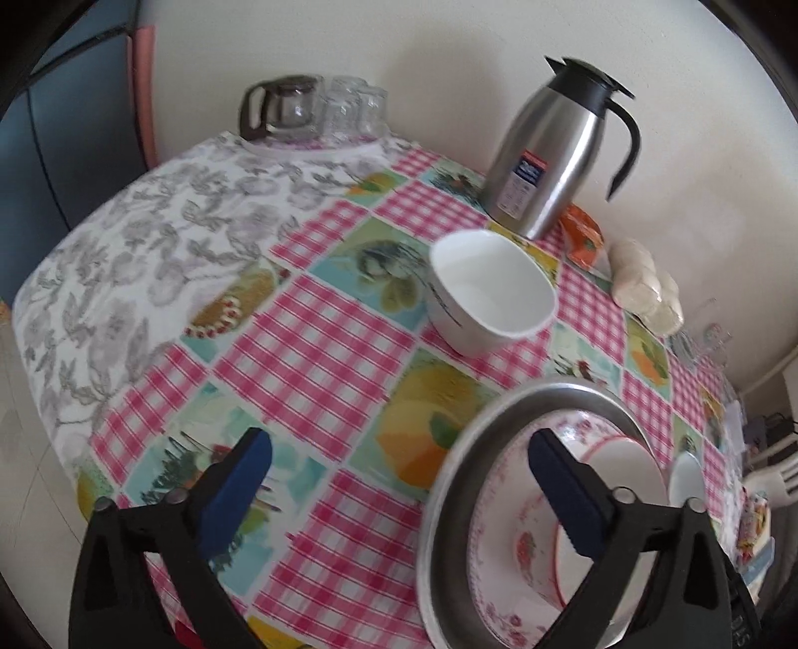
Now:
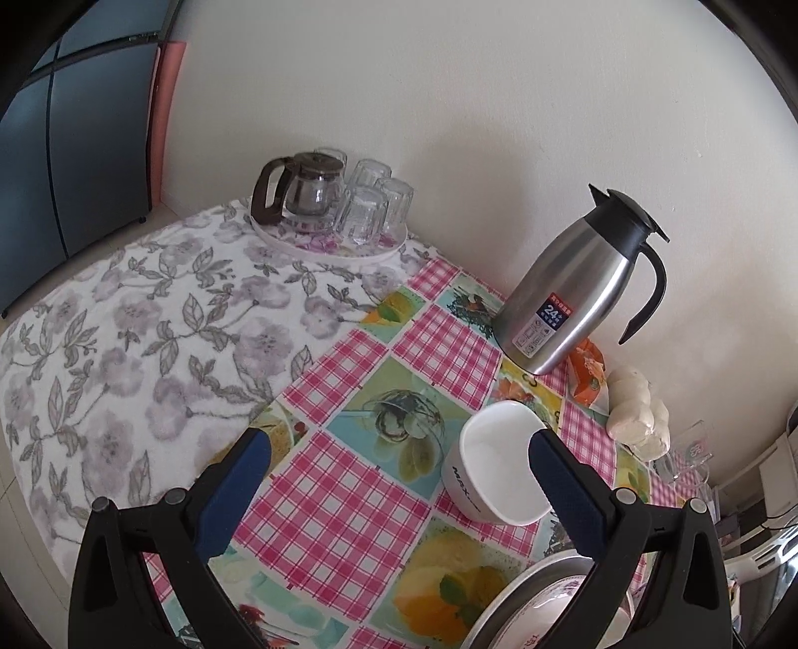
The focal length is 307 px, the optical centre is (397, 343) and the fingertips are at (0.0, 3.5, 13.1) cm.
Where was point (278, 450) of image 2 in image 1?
[262, 292]
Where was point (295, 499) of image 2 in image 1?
[275, 332]
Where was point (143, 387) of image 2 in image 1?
[146, 273]
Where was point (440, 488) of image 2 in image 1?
[425, 321]
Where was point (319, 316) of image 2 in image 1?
[304, 194]
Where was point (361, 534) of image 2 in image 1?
[341, 363]
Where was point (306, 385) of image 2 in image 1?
[291, 242]
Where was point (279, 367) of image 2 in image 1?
[267, 232]
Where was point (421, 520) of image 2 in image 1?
[405, 350]
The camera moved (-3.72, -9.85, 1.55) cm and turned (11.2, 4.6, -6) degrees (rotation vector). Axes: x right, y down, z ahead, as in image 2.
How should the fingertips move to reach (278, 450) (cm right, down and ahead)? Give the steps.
Match in image 1: (262, 292)
Lens distortion: too large to triangulate
Depth ≈ 23.2 cm
Right of the camera ≈ -10.0 cm
Down from the camera ≈ 8.9 cm
Offset = (right, down, depth) - fingertips = (-10.0, 8.9, 23.2) - (0.0, 3.5, 13.1) = (-10.0, 5.4, 10.1) cm
Would closing now pinch that exact spot? no
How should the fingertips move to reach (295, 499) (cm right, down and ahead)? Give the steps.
Match in image 1: (275, 332)
Lens distortion: too large to triangulate
Depth ≈ 21.0 cm
Right of the camera ≈ -8.1 cm
Down from the camera ≈ 12.4 cm
Offset = (right, down, depth) - fingertips = (-8.1, 12.4, 21.0) - (0.0, 3.5, 13.1) = (-8.1, 8.9, 7.9) cm
Would closing now pinch that exact spot? no
